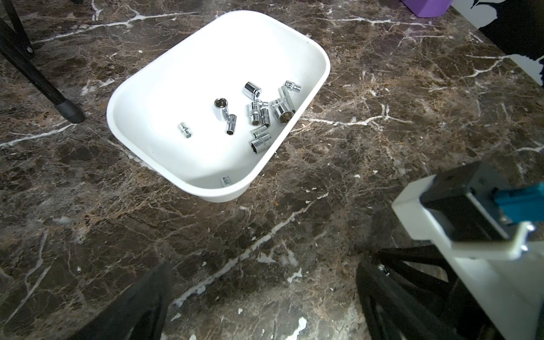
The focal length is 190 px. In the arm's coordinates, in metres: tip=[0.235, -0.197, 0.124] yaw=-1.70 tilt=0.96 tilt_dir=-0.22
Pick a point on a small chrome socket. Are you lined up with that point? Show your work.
Small chrome socket: at (252, 90)
Going straight down, the gripper lands at: (253, 272)
Offset right in the picture ~ -0.009 m
Offset up in the picture ~ 0.218 m
Picture right, in the arm's axes = (cos(yaw), sin(yaw)) = (cos(-1.70), sin(-1.70)) = (-0.129, -0.992)
Picture up, in the arm's axes = (-sin(yaw), cos(yaw)) = (0.992, -0.129)
Move = offset right * picture right + offset up * picture up = -0.009 * (-0.129, -0.992) + 0.218 * (0.992, -0.129) = (0.217, -0.019) m
Target = tip + move = (0.235, -0.197) + (0.217, -0.019) = (0.452, -0.216) m
Length of the move = sqrt(0.217**2 + (-0.019)**2) = 0.218 m
Lined up (within 0.02 m)? 0.218 >= 0.02, so no
